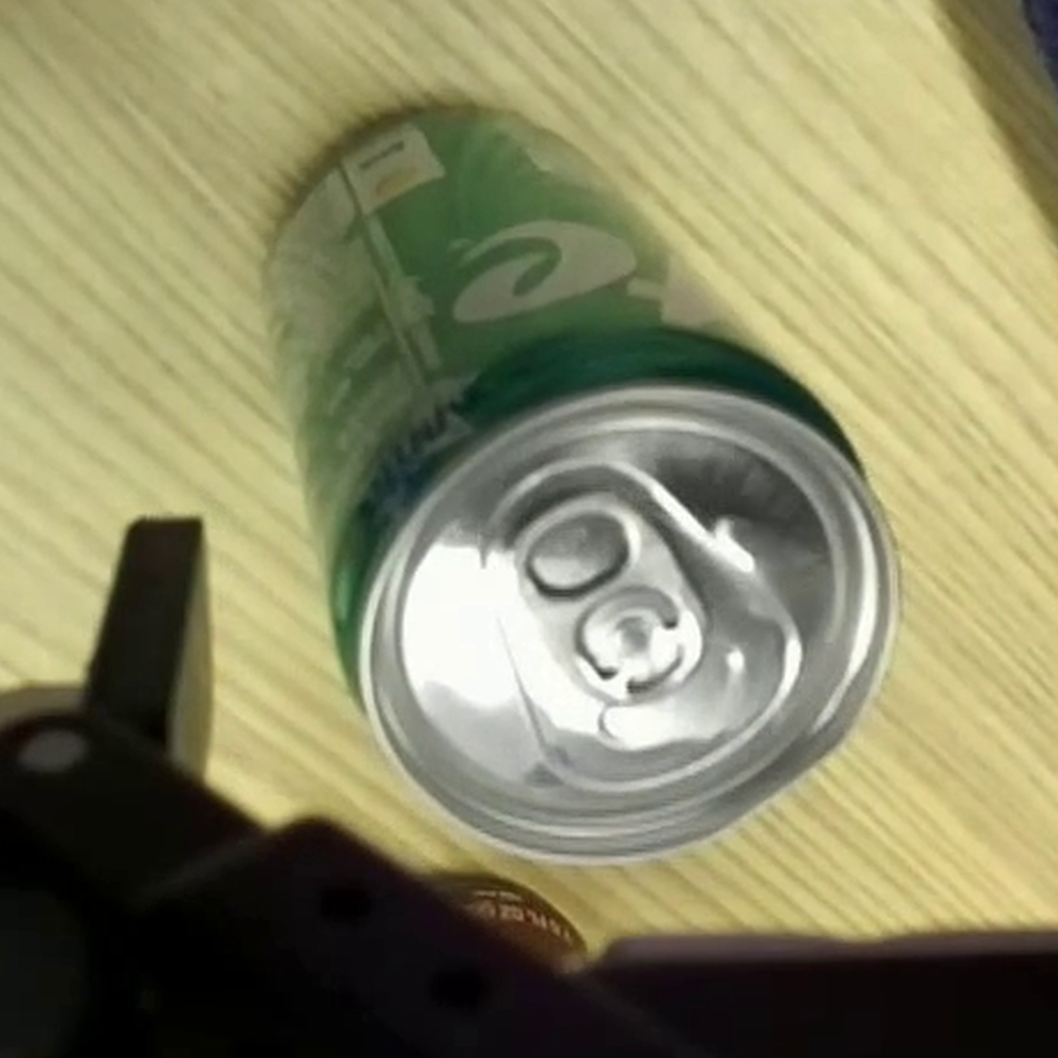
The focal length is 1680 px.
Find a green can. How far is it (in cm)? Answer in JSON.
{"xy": [600, 526], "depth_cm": 15.8}
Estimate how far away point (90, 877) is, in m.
0.10
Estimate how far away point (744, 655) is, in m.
0.16
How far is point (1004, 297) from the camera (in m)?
0.28
